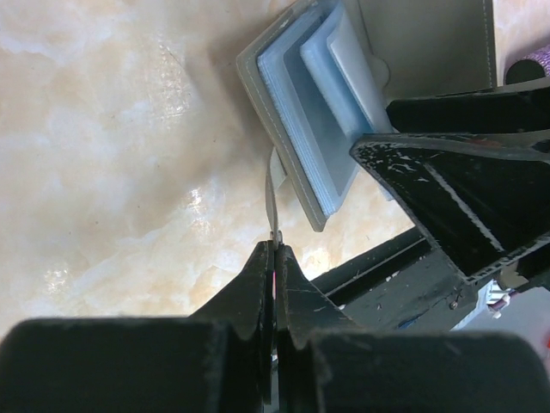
Give me the range from the camera to the holder located at [307, 111]. In centimeters, please. A rough figure will do. Just the number.
18
what depth is point [195, 260] at
In centimeters, please. A rough figure will do. Just the number.
20
Depth of point [373, 275] from the viewer in centimeters? A rough figure will do. Just the number.
30
From the camera, how far is point [20, 225] in centimeters? A rough figure will do. Just the number.
14
what is distance of point [333, 209] to the camera
In centimeters, please. A rough figure will do. Just the number.
20
